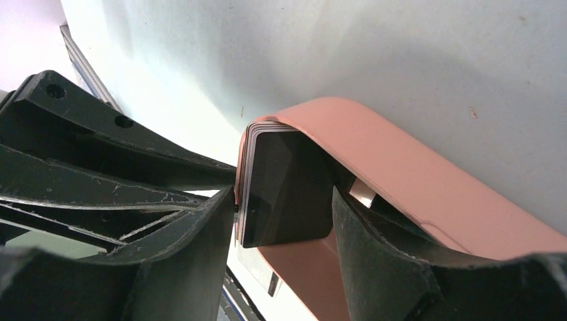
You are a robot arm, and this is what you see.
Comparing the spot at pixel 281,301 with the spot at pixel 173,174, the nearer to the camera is the spot at pixel 173,174.
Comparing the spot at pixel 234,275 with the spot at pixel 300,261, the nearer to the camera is the spot at pixel 300,261.
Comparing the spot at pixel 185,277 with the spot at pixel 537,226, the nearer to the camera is the spot at pixel 185,277.
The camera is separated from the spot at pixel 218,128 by 24.3 centimeters.
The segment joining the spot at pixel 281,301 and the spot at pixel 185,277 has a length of 24.1 centimeters.
